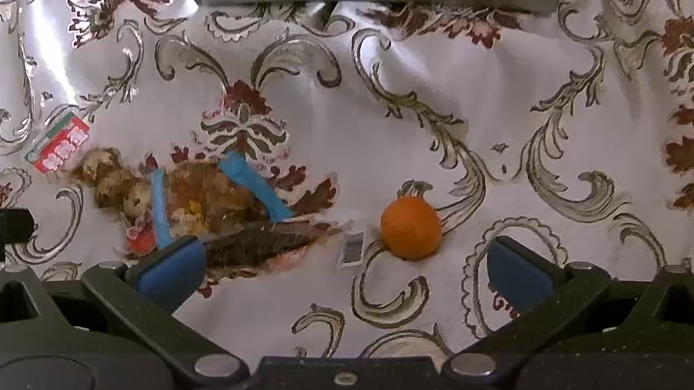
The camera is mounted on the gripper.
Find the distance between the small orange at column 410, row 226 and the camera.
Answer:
Around 24.3 cm.
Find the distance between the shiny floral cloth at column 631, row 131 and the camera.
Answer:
Around 27.7 cm.
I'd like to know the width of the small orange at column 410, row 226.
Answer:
Maybe 3.5 cm.
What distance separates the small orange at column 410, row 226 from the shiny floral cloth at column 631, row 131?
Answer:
approx 18.8 cm
